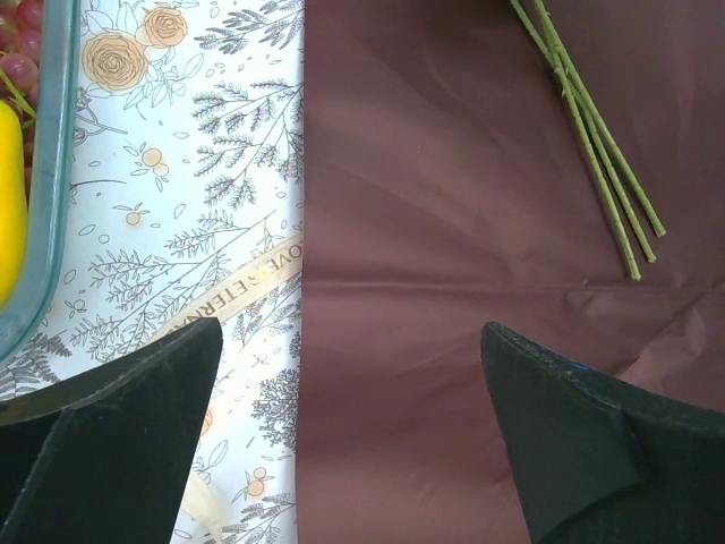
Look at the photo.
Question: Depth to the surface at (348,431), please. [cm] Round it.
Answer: 32 centimetres

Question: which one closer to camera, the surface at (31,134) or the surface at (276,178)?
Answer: the surface at (31,134)

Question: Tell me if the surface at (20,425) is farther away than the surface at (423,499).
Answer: no

